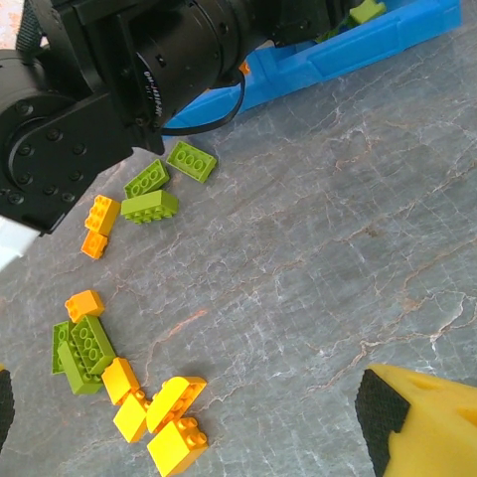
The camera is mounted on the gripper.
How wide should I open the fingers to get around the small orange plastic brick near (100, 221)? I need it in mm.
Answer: 37 mm.
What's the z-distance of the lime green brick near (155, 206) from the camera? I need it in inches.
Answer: 17.6 in.
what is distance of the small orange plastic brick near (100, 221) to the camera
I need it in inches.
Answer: 20.3 in.
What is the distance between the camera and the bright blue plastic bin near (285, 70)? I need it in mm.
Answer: 359 mm.
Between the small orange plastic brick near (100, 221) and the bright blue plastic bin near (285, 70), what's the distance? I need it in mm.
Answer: 290 mm.
